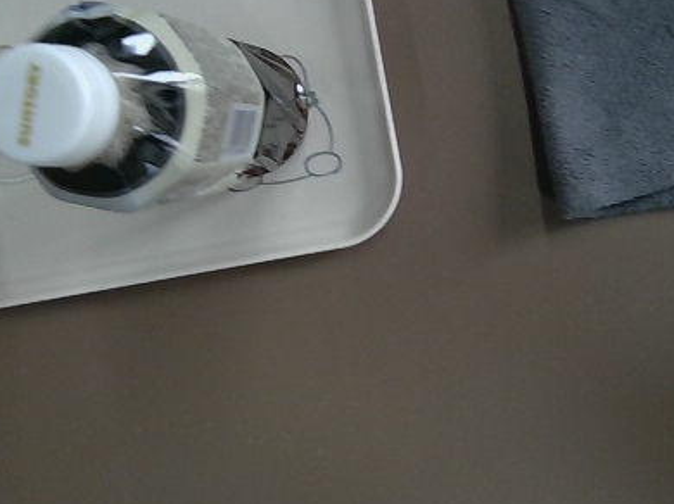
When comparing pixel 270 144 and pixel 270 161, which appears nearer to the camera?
pixel 270 144

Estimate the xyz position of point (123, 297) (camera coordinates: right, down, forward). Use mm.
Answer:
(-111, 24, 424)

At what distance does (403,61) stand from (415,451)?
0.199 m

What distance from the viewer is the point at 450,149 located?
1.286ft

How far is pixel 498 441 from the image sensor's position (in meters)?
0.411

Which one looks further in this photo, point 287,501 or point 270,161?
point 287,501

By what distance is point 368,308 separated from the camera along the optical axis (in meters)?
0.409

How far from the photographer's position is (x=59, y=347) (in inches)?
17.01

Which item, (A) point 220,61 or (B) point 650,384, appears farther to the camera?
(B) point 650,384

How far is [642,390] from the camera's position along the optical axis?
0.399 m

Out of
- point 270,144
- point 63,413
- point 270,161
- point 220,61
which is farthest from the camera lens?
point 63,413

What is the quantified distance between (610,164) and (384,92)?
113 millimetres

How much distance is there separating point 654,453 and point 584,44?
20.6cm

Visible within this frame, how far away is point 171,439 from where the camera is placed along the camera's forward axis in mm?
432

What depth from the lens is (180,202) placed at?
16.16 inches

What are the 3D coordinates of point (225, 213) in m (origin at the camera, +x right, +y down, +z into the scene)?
(-0.057, -0.020, 0.408)

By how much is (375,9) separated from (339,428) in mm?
214

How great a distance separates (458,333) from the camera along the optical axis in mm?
406

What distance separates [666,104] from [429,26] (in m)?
0.118

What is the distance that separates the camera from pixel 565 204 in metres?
0.371

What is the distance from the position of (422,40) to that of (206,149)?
0.177 metres

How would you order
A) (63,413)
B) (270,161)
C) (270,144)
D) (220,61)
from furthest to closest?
(63,413) > (270,161) > (270,144) > (220,61)

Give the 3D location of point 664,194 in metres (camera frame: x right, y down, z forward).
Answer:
(0.157, -0.028, 0.377)
